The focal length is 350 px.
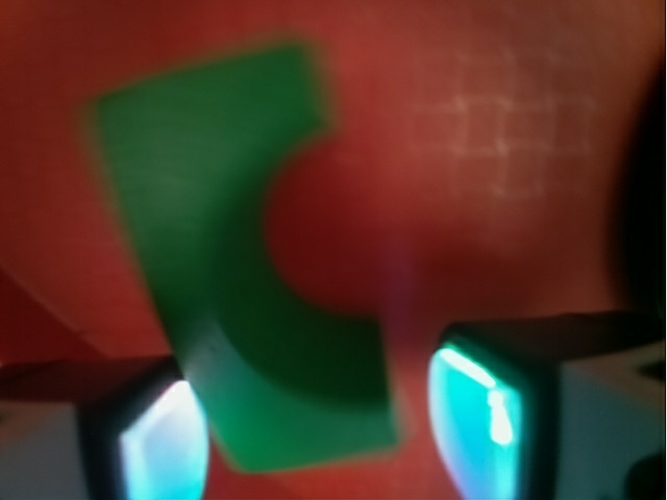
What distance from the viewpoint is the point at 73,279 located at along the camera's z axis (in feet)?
0.24

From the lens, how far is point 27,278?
76 mm

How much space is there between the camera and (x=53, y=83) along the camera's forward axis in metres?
0.06

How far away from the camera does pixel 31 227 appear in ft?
0.24

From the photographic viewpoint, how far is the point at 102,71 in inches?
2.47

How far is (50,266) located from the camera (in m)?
0.07
